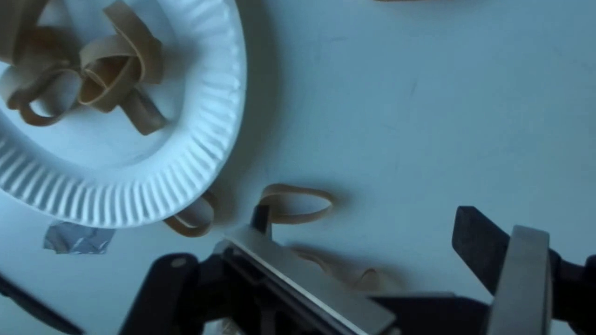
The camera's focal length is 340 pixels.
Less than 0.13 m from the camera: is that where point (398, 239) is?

no

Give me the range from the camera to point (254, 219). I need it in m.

~0.139 m

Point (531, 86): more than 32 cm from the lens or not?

no

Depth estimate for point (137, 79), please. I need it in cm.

~19.8 cm

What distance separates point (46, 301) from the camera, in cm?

~32.6 cm

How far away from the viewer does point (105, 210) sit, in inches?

~9.8 in

